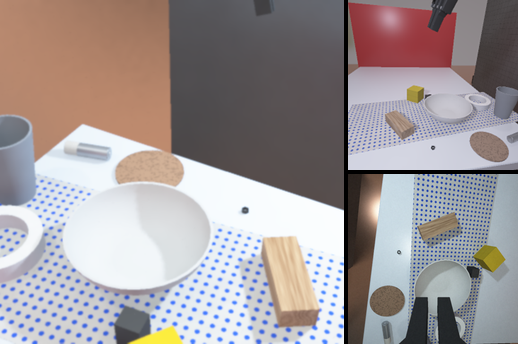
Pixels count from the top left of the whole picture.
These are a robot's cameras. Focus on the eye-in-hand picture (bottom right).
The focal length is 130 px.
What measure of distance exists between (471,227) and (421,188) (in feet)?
0.606

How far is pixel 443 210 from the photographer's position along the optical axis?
36.4 cm

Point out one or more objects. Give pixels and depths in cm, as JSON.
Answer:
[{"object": "bowl", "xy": [443, 283], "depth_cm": 41.0}, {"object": "nut", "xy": [398, 251], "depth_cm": 35.4}, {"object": "battery", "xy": [386, 332], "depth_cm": 38.1}, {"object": "block", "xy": [438, 226], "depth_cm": 34.2}, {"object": "coaster", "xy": [387, 301], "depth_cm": 37.8}, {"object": "cube", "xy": [489, 258], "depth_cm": 37.0}]

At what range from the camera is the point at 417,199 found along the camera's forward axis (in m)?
0.342

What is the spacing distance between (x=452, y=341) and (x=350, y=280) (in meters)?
1.325

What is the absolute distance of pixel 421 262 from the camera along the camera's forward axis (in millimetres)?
382

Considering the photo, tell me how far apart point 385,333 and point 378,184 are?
1.104m

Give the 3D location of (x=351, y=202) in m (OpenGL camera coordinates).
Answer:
(-0.575, 0.402, -0.884)

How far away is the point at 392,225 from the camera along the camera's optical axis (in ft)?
1.119

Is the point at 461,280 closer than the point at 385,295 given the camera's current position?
No

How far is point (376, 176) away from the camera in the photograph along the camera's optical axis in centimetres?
101.7

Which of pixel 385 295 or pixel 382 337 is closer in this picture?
pixel 385 295

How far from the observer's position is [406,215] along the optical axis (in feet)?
1.130

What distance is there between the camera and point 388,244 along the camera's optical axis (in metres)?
0.349

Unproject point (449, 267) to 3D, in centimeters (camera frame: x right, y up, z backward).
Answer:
(5.1, -2.7, -39.4)

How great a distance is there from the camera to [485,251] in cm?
38.9

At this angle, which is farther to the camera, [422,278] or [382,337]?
[382,337]

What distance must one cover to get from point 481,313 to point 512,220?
349 mm
